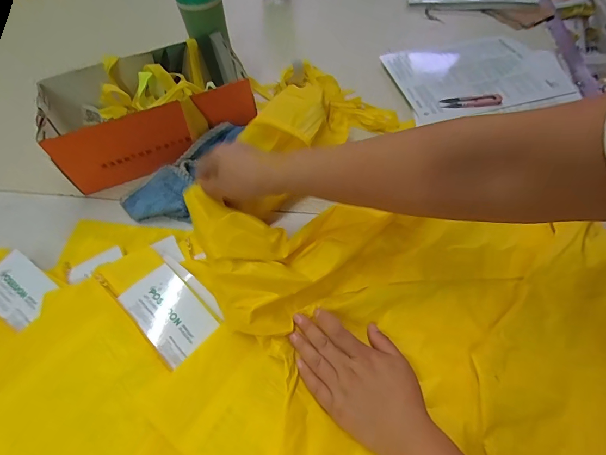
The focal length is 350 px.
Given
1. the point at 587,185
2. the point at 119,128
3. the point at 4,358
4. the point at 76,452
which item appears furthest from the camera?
the point at 119,128

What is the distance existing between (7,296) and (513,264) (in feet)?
2.092

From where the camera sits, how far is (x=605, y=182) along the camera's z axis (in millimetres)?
240

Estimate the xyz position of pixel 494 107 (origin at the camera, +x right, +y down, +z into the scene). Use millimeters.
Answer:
(338, -212, 625)

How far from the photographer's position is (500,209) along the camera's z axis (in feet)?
0.968

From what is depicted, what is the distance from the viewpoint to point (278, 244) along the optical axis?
0.406 m

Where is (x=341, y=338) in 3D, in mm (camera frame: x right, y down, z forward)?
(41, 120, 381)

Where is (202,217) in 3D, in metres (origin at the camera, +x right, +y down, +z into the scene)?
(-0.113, -0.011, 0.397)

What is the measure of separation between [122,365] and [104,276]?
0.116 meters

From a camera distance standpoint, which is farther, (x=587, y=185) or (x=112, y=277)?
(x=112, y=277)

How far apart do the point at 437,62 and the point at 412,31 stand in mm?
128

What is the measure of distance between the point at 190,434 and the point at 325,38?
0.940 meters

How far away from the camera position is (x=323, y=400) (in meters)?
0.360

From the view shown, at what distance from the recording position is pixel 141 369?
1.214ft

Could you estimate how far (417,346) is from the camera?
1.295ft

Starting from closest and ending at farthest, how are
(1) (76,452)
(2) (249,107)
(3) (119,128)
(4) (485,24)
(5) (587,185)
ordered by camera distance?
(5) (587,185), (1) (76,452), (3) (119,128), (2) (249,107), (4) (485,24)

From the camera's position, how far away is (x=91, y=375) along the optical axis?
1.207 ft

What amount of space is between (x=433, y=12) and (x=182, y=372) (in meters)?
0.930

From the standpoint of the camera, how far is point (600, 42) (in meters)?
2.027

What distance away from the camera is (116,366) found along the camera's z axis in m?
0.372

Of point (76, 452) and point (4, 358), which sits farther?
point (4, 358)

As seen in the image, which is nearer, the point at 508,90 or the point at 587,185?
the point at 587,185

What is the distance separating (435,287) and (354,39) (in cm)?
73.8
